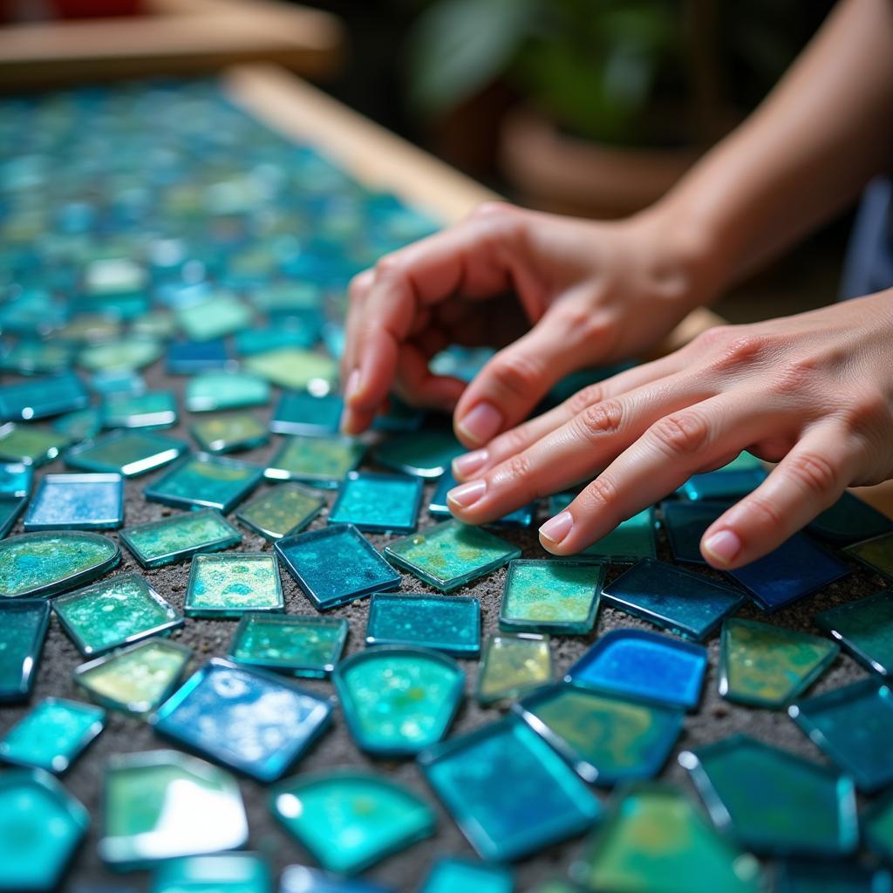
* **the green glass tile located at [775, 799] overall length:** 4.4 cm
* **the blue glass tile located at [643, 667] distance to camera:** 34.4 cm
* **the irregular glass shard located at [509, 789] width (real):** 3.1 cm
* **the green glass tile located at [775, 799]–the irregular glass shard located at [509, 789] distance:** 6.0 cm
* **the blue glass tile located at [643, 667] end-to-end length:** 3.2 cm
